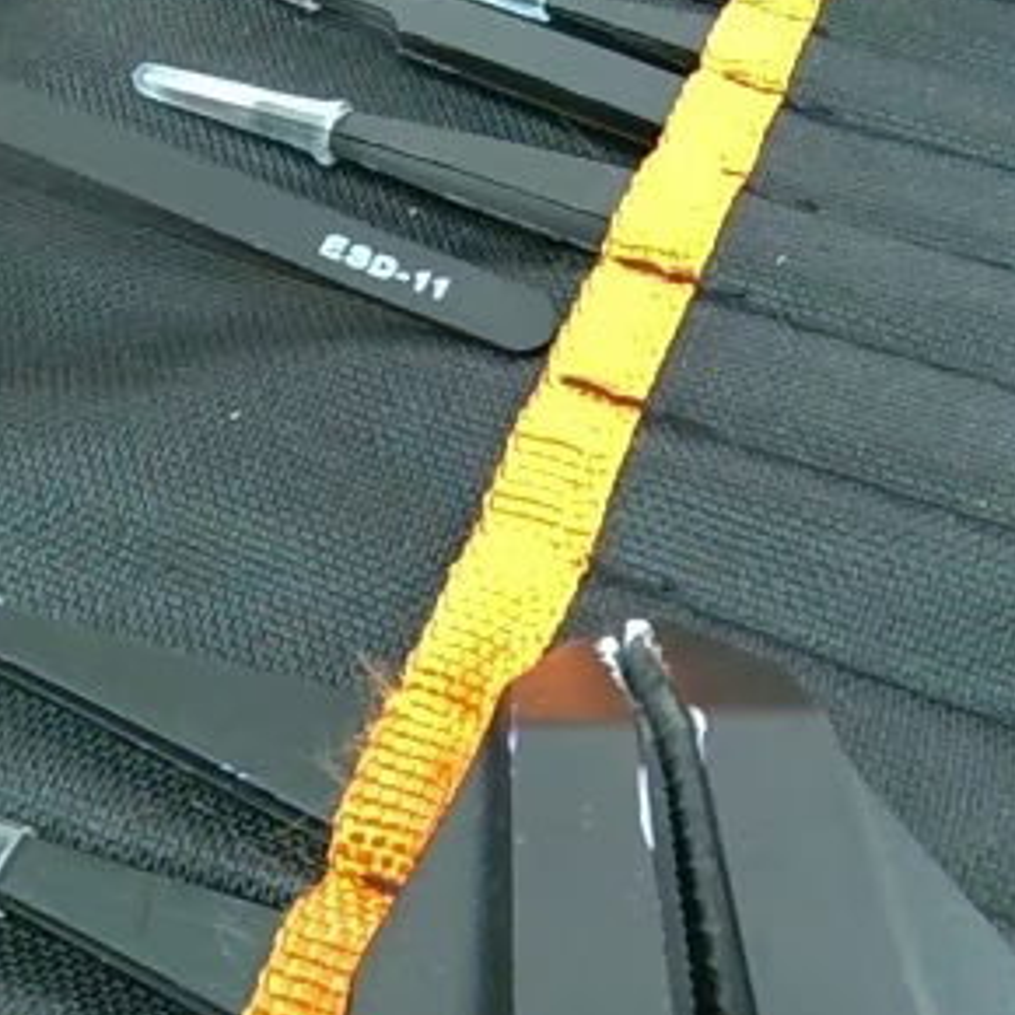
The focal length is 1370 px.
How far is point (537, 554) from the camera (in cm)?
11.9
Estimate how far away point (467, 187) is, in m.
0.143
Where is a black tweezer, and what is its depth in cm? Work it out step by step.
Pixel: (544, 190)
Endpoints: (163, 104), (613, 211)
Apparent size = sqrt((613 - 163)^2 + (211 - 104)^2) = 463 px
True size ≈ 5.2 cm
Depth = focal length * true size / apparent size = 1370 * 5.2 / 463 = 15.4 cm
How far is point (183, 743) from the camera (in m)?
0.111
